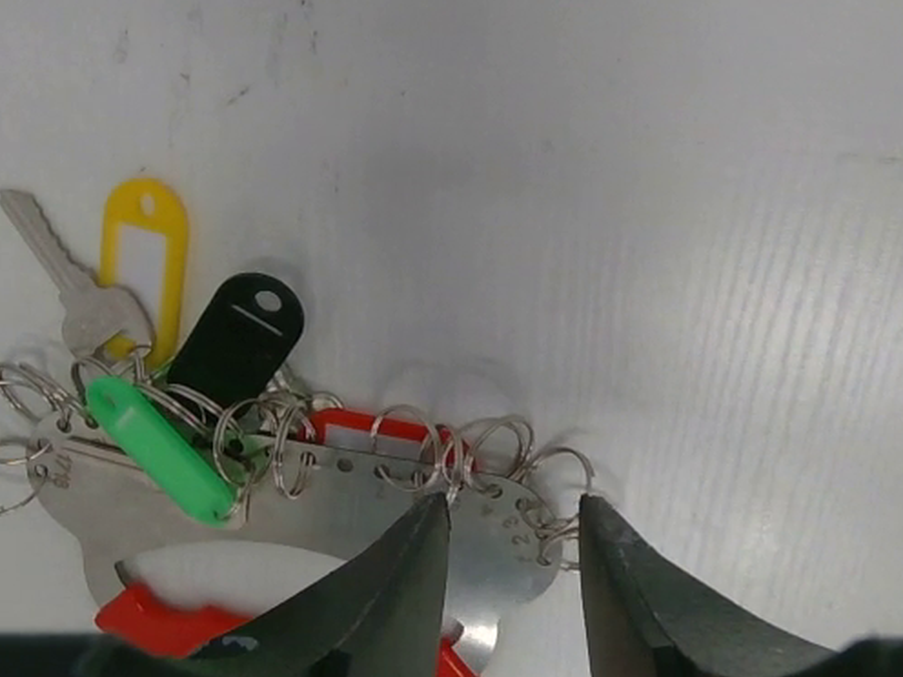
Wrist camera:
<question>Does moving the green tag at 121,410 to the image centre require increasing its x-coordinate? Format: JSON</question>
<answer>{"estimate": "yes"}</answer>
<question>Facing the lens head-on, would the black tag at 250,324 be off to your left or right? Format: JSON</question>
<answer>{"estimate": "right"}</answer>
